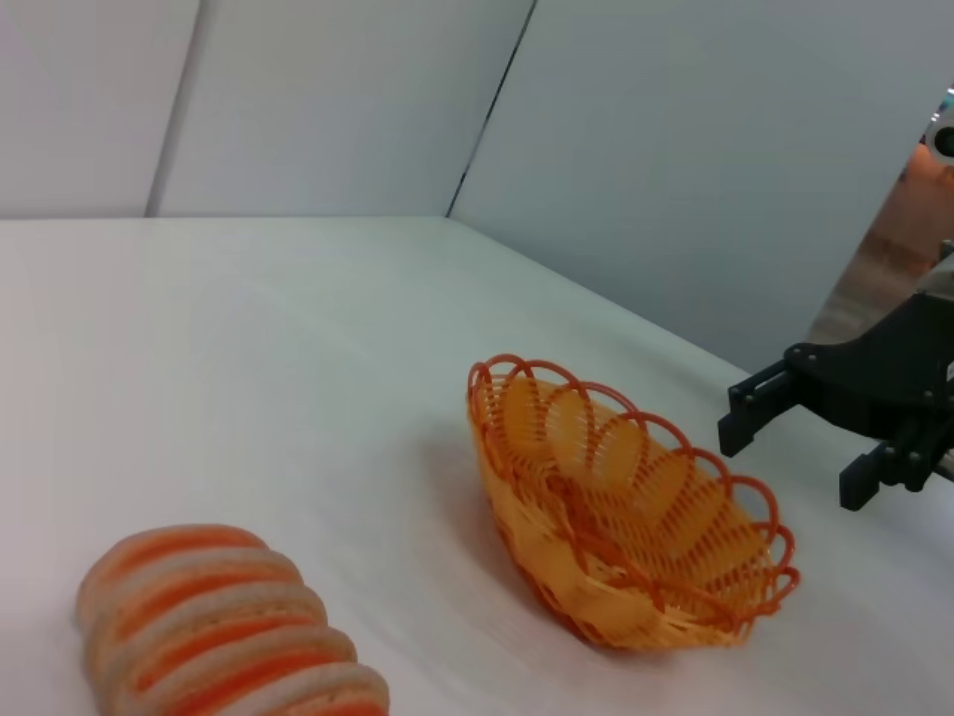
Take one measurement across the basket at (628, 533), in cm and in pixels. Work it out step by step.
True span ≈ 12.6 cm
Opposite edges: (473, 431), (759, 617)
Apparent span = √((759 − 473)² + (617 − 431)²) = 341 px
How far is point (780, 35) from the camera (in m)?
0.790
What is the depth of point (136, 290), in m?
0.460
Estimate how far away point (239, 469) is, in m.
0.351
